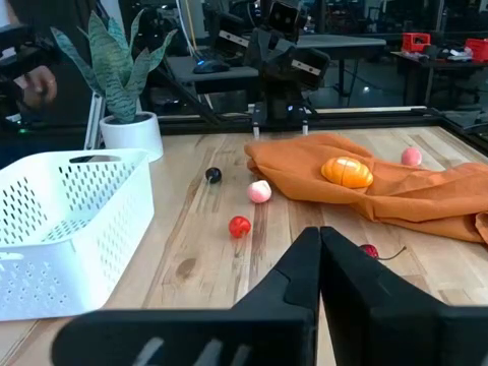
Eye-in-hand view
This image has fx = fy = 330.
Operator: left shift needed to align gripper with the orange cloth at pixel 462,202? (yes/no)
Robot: No.
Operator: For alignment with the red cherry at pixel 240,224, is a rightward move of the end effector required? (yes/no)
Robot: No.
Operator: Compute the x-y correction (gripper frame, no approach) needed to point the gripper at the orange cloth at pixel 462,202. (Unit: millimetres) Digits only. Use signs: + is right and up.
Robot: [185, -95]
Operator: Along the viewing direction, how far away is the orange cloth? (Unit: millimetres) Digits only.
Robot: 373
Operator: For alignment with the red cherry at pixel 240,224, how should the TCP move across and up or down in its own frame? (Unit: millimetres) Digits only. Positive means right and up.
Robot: [-68, -121]
